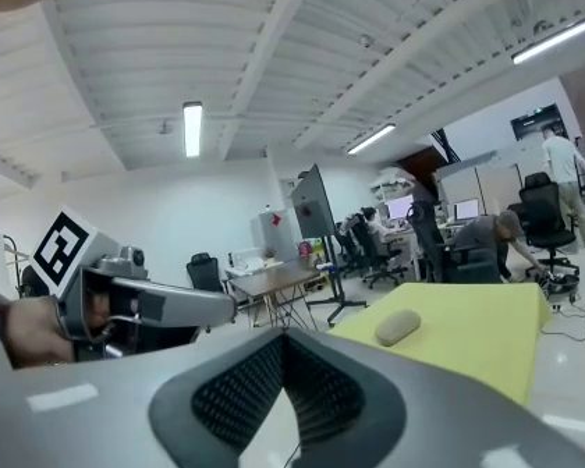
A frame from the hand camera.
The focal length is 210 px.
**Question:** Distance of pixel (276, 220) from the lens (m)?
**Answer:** 3.31 m

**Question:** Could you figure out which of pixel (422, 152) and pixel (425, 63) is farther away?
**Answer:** pixel (422, 152)

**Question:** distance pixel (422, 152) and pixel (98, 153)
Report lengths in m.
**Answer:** 6.89 m

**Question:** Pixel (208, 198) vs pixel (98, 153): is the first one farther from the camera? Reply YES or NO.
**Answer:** YES

